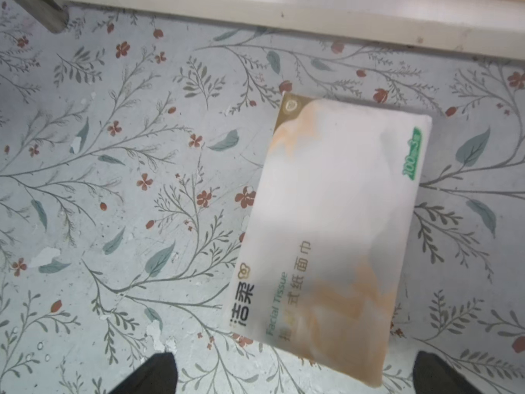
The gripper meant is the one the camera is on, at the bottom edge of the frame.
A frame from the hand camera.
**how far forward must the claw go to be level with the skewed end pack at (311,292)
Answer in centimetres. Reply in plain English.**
3.9 cm forward.

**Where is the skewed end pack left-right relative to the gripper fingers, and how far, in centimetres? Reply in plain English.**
It comes to 0.8 cm right.

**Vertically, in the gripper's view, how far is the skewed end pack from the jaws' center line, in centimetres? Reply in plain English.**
You need 0.1 cm up.

